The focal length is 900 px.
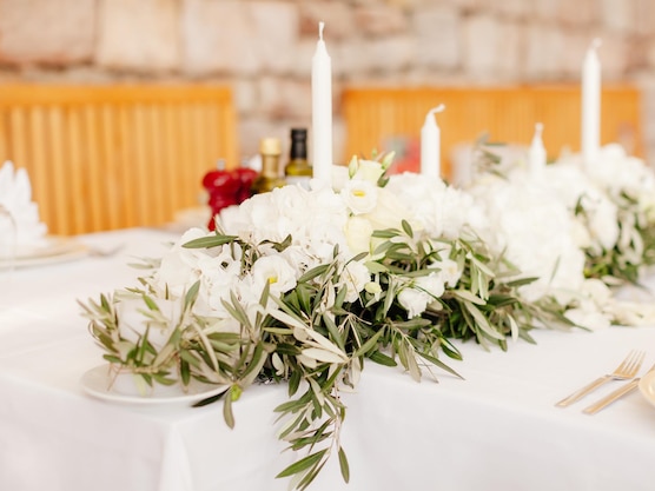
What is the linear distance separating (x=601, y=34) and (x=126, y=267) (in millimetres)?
4093

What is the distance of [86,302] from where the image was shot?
1.32m

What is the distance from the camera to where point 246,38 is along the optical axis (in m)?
3.21

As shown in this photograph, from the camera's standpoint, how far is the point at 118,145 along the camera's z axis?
283 centimetres

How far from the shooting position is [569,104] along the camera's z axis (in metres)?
4.69

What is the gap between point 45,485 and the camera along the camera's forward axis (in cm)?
95

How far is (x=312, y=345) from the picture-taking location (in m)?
0.88

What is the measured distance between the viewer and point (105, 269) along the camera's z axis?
5.16ft

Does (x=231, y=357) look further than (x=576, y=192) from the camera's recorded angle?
No

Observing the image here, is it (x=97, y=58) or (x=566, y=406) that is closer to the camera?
(x=566, y=406)

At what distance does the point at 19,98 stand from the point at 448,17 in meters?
2.12

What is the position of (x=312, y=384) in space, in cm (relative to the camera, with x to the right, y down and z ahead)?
(-1, 14, 88)

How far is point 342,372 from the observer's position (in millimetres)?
918

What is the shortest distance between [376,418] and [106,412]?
0.28 meters

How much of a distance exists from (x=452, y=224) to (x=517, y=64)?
3.55 m

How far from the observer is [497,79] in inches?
170

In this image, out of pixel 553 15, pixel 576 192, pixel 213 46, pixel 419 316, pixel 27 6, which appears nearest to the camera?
pixel 419 316

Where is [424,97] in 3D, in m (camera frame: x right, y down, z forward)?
(0.42, -0.64, 3.86)

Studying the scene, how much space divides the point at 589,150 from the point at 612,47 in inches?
148

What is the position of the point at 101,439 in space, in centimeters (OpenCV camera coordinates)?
(-22, 19, 88)

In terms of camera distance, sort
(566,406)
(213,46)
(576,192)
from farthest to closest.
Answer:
(213,46) > (576,192) > (566,406)

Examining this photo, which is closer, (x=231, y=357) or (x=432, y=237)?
(x=231, y=357)

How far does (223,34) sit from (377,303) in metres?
2.30
